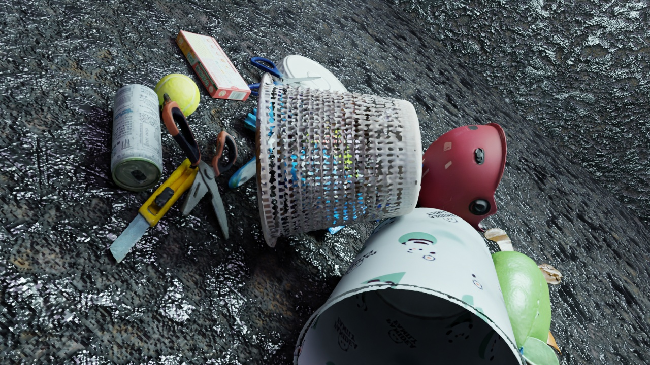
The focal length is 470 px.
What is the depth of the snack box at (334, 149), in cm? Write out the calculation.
Edge pixels: (345, 130), (345, 183)
Actual size across the view ≈ 10.0 cm
Size in pixels = 183 - 130 = 53 px
Distance from the camera = focal length * actual size / size in pixels = 470 * 10.0 / 53 = 88.7 cm
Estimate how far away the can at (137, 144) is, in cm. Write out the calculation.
Edge pixels: (137, 84), (136, 191)
Actual size across the view ≈ 13.7 cm
Size in pixels = sqrt((137 - 136)^2 + (191 - 84)^2) = 107 px
Distance from the camera = focal length * actual size / size in pixels = 470 * 13.7 / 107 = 60.2 cm
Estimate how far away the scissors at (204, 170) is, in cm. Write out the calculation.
Edge pixels: (165, 93), (227, 238)
Actual size across the view ≈ 21.7 cm
Size in pixels = sqrt((227 - 165)^2 + (238 - 93)^2) = 158 px
Distance from the camera = focal length * actual size / size in pixels = 470 * 21.7 / 158 = 64.6 cm
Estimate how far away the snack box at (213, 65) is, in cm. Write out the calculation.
Edge pixels: (187, 31), (235, 100)
Actual size across the view ≈ 15.4 cm
Size in pixels = sqrt((235 - 187)^2 + (100 - 31)^2) = 84 px
Distance from the camera = focal length * actual size / size in pixels = 470 * 15.4 / 84 = 86.2 cm
